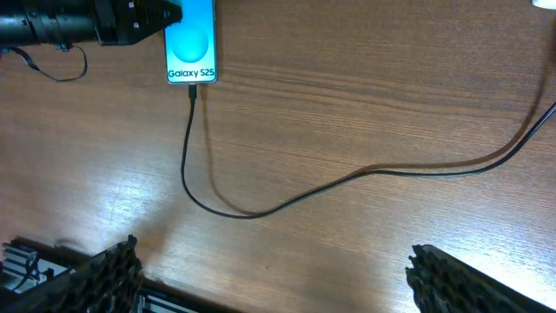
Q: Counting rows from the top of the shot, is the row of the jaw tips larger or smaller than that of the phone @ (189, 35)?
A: larger
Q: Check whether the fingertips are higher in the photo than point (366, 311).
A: yes
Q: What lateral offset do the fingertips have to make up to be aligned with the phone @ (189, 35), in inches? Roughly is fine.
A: 5 inches left
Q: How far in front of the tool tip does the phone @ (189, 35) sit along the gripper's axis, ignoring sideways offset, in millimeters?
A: 330 millimeters
